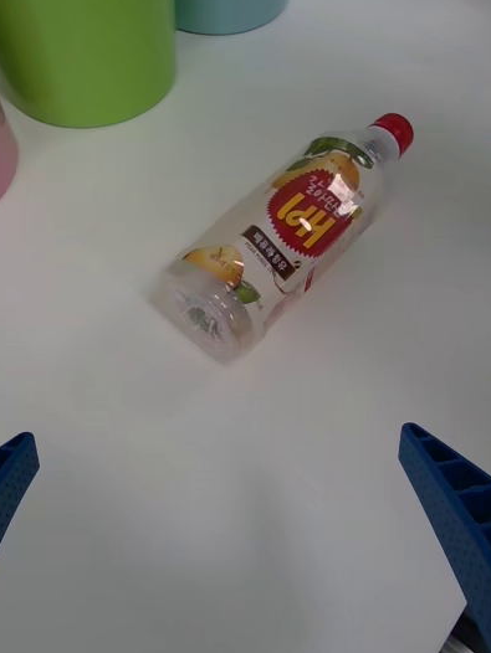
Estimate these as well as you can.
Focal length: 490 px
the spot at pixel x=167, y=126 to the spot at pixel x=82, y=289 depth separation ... 7 centimeters
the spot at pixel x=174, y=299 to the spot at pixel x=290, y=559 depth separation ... 4 centimeters
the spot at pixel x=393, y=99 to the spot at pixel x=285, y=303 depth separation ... 13 centimeters
